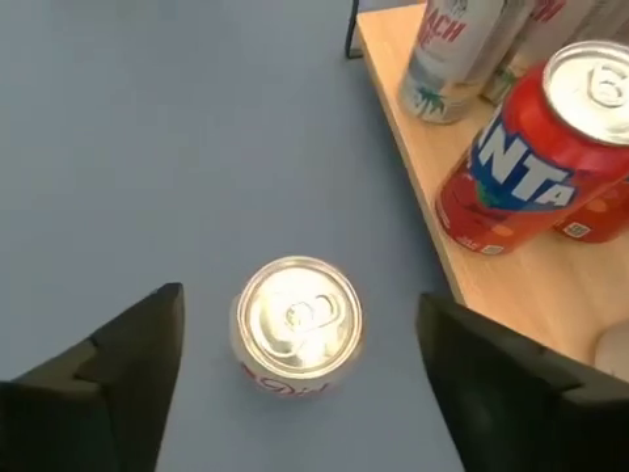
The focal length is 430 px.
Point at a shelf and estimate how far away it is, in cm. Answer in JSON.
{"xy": [524, 295], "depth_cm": 26.4}
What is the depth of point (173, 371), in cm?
9.4
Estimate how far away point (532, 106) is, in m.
0.186
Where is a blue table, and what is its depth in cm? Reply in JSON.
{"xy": [79, 156], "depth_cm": 36.4}
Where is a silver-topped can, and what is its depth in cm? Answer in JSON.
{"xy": [299, 325], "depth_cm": 18.7}
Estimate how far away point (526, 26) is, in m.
0.259
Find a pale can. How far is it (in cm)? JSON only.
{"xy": [459, 53], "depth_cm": 27.1}
